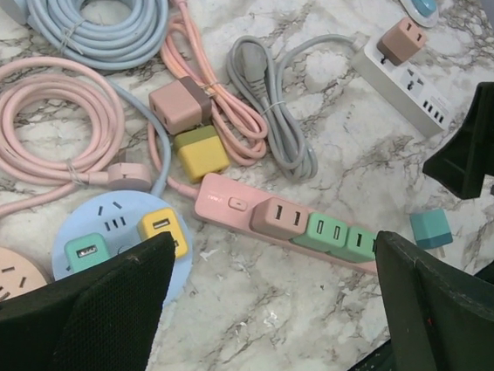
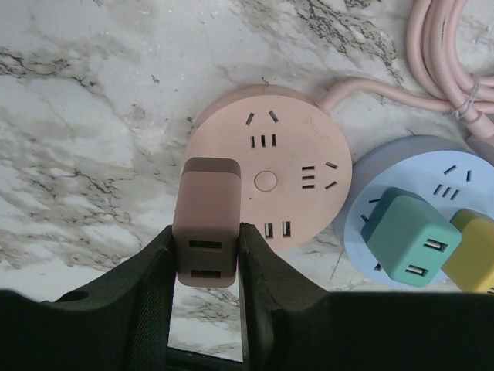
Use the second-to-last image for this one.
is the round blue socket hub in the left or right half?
left

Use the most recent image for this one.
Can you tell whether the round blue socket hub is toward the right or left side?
right

